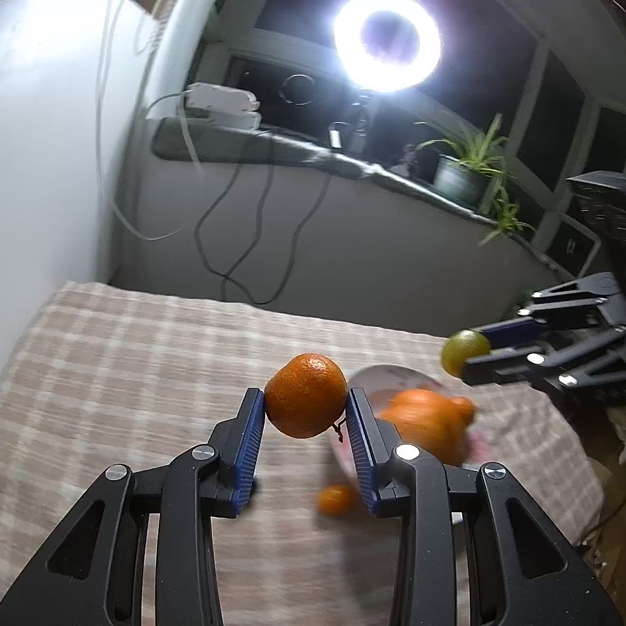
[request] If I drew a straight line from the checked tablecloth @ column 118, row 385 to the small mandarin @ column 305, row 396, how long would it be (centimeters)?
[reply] Approximately 19.7 cm.
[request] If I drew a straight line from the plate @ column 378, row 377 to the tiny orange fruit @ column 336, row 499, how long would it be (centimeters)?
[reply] Approximately 14.0 cm.
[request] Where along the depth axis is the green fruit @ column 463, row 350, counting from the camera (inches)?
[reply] About 6.5 in.
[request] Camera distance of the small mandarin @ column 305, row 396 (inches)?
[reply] Approximately 4.4 in.
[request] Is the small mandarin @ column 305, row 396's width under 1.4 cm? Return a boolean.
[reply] false
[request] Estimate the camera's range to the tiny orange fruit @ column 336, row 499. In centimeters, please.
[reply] I'd estimate 18.7 cm.
